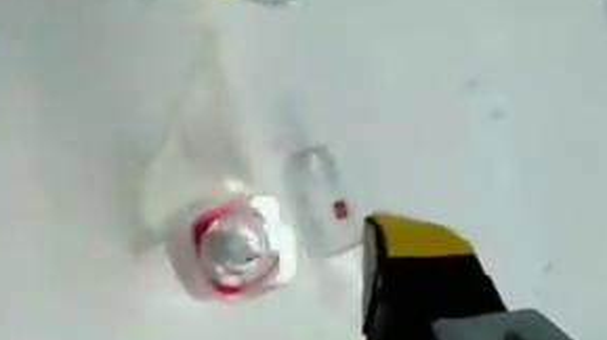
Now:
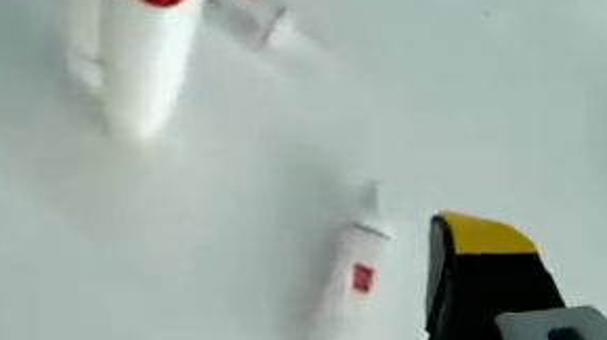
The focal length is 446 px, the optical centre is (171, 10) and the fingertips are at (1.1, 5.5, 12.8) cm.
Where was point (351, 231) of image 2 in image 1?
out of view
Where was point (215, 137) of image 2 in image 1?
[219, 324]
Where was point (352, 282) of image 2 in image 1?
out of view
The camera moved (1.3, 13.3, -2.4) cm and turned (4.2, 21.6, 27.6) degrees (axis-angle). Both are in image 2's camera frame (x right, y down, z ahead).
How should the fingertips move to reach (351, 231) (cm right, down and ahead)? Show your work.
Match in image 1: out of view, so can't triangulate
Depth ~ 21.0 cm
Right of the camera ~ 9.9 cm
Down from the camera ~ 12.2 cm
Offset = (right, down, depth) - fingertips = (9.9, 12.2, 21.0) - (1.1, 5.5, 12.8) = (8.8, 6.7, 8.2) cm
Is that point where the fingertips would close? no
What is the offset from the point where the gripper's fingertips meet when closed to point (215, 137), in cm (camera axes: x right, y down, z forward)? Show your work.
Match in image 1: (219, 324)
Lens distortion: too large to triangulate
Depth ~ 27.3 cm
Right of the camera ~ 2.7 cm
Down from the camera ~ 8.0 cm
Offset = (right, down, depth) - fingertips = (2.7, 8.0, 27.3) - (1.1, 5.5, 12.8) = (1.6, 2.5, 14.5) cm
Is that point where the fingertips would close? no
